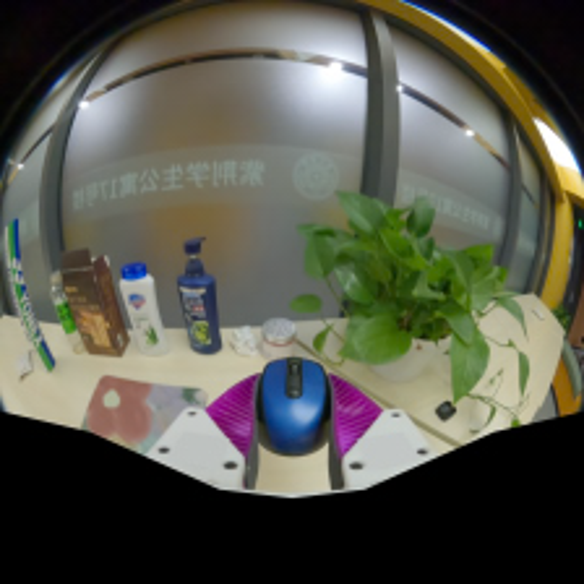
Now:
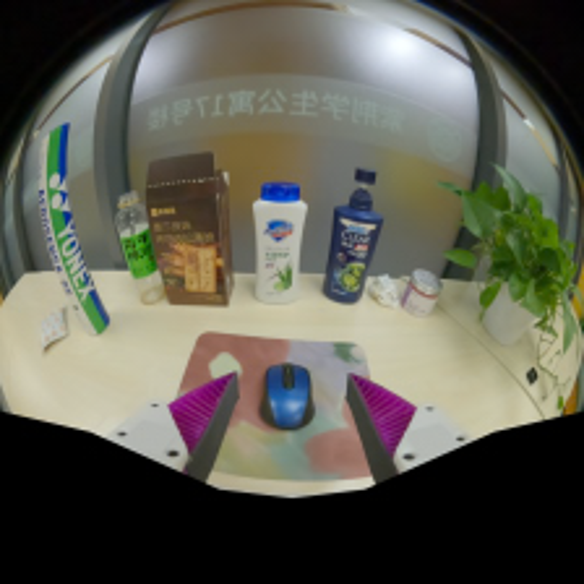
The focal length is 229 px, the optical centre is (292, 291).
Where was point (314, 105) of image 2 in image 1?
[180, 178]
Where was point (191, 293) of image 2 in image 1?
[98, 346]
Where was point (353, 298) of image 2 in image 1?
[210, 349]
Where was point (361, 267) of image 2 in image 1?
[205, 324]
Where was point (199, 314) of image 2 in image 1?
[104, 362]
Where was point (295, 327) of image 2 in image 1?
[160, 374]
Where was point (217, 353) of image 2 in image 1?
[108, 390]
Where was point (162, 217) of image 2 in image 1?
[72, 293]
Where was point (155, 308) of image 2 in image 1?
[80, 356]
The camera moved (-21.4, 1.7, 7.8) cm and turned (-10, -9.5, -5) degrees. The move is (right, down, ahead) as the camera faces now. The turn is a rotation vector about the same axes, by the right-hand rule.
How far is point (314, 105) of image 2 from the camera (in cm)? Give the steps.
Same point in image 1: (180, 178)
Lens distortion: too large to triangulate
Depth: about 35.4 cm
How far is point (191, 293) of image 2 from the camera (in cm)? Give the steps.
Same point in image 1: (98, 346)
Lens distortion: too large to triangulate
Depth: about 37.3 cm
